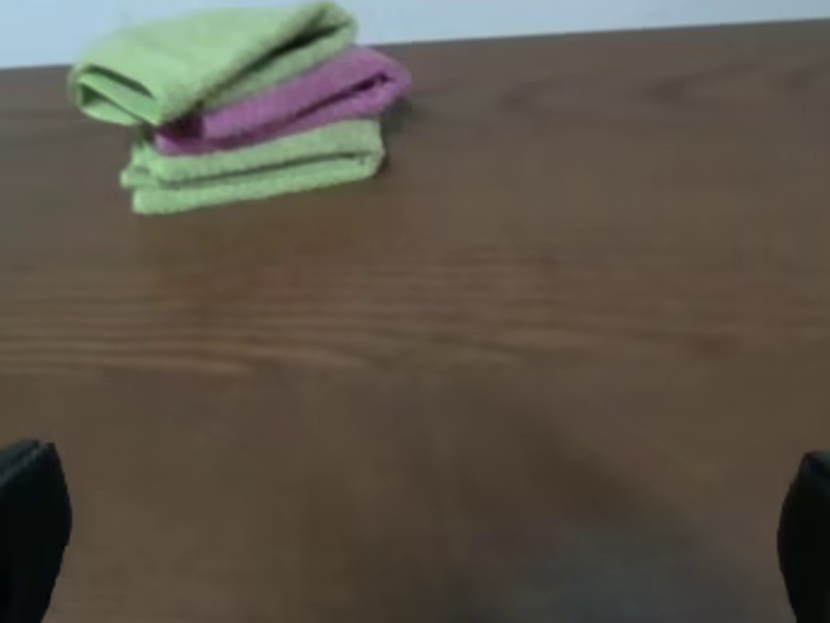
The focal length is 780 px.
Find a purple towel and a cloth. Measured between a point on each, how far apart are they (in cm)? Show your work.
Purple towel: at (359, 78), depth ~ 49.4 cm
Cloth: at (188, 63), depth ~ 44.3 cm
Gap in the image plane ~ 9.3 cm
Depth gap = 49.4 - 44.3 = 5.1 cm
Straight-line distance = sqrt(gap in the image plane**2 + depth gap**2) = sqrt(9.3**2 + 5.1**2) = 10.6 cm
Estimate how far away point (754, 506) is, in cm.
31.8
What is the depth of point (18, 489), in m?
0.09
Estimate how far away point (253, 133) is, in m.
0.48
